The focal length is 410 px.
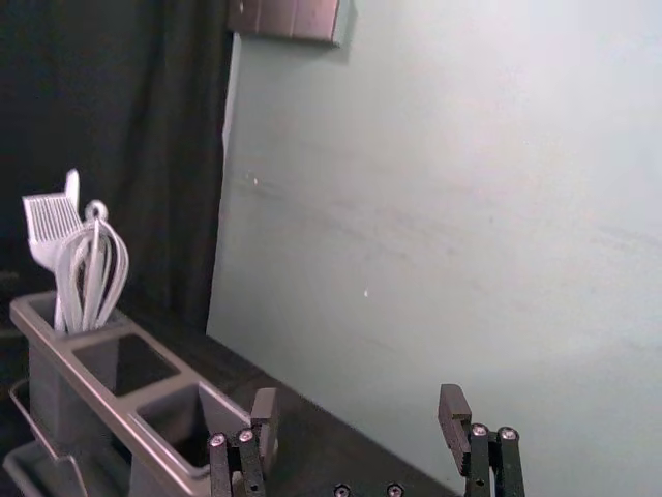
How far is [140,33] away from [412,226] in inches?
24.64

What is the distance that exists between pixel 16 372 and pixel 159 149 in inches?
21.32

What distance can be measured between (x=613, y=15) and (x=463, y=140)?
24.2cm

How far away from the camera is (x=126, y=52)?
0.760 meters

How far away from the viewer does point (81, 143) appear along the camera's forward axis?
30.67 inches

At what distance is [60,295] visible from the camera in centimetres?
29.1

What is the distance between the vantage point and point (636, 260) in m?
0.563

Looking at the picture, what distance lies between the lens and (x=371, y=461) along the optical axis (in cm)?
44.7

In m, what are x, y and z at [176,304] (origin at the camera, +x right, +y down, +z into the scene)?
(-0.380, 0.137, 1.002)

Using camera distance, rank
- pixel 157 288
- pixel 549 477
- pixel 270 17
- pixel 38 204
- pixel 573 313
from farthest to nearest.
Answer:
pixel 157 288 → pixel 270 17 → pixel 549 477 → pixel 573 313 → pixel 38 204

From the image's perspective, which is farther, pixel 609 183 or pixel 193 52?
pixel 193 52

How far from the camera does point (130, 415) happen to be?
8.93 inches

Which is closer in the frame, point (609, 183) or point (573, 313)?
point (609, 183)

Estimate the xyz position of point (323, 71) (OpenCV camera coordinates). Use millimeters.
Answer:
(-14, -339, 776)

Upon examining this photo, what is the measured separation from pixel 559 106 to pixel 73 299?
0.641 metres

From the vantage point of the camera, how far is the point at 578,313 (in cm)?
61.0

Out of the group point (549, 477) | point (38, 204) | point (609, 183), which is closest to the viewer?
point (38, 204)

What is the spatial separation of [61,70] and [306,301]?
62.6 centimetres

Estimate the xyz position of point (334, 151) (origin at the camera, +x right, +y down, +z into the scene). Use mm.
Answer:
(8, -189, 790)

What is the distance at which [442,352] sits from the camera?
0.735 meters

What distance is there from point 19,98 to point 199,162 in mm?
327

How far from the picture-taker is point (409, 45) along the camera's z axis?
682mm

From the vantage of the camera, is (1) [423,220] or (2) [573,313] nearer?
(2) [573,313]
